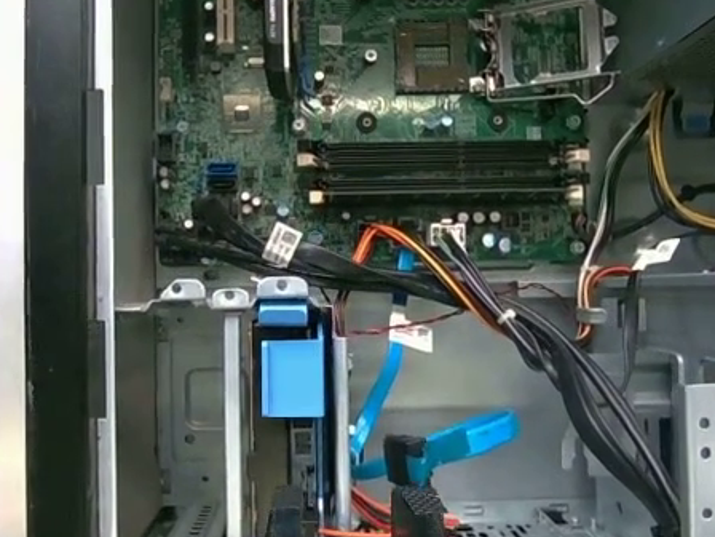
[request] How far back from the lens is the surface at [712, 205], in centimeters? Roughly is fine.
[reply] Around 38 cm.
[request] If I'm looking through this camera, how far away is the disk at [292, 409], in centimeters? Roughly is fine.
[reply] It's roughly 21 cm from the lens.
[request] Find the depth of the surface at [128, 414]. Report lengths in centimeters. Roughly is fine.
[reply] Depth: 29 cm.
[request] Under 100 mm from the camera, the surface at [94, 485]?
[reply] no
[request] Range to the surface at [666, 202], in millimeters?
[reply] 345 mm, roughly.
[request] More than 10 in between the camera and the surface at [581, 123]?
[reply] yes
